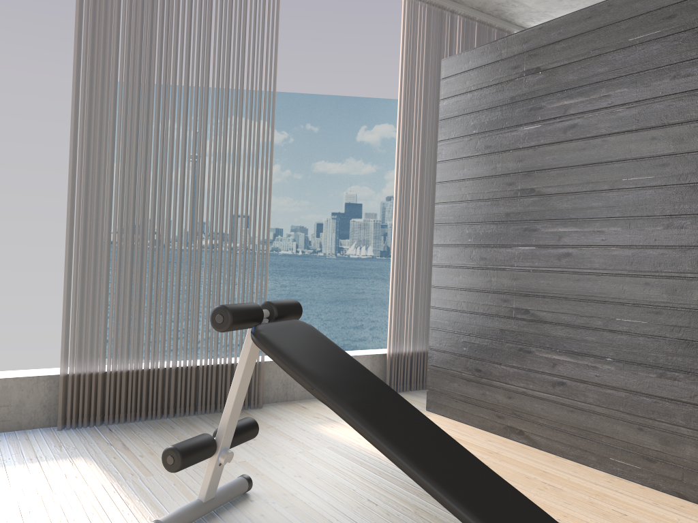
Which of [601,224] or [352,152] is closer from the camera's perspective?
[601,224]

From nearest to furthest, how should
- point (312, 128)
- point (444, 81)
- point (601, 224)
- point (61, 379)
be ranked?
1. point (601, 224)
2. point (61, 379)
3. point (444, 81)
4. point (312, 128)

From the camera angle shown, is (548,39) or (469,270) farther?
(469,270)

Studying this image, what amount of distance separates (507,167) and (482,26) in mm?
1814

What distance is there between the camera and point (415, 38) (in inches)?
164

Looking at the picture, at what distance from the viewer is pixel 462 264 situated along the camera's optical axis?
11.4ft

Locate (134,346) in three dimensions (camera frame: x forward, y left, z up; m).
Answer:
(3.15, 1.12, -0.44)

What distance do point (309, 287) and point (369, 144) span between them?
845cm

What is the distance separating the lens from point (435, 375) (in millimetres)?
3626

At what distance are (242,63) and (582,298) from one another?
223 centimetres

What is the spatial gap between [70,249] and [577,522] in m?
2.54

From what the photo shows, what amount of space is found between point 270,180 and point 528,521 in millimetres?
2453

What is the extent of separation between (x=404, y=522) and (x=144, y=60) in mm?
2544

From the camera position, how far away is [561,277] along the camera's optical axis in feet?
9.58

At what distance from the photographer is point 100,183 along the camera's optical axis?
308 centimetres

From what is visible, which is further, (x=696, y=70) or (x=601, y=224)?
(x=601, y=224)

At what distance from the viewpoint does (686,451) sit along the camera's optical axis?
7.91 ft

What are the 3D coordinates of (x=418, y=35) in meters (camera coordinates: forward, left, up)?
(4.21, -0.48, 1.58)

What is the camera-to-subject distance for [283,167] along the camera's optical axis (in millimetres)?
32639

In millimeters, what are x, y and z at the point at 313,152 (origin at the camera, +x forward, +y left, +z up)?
(32764, 1903, 5893)

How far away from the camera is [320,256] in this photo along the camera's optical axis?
32.8 meters

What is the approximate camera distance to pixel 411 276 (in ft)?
13.8

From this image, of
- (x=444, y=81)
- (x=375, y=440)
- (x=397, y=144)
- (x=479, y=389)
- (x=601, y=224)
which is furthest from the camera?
(x=397, y=144)
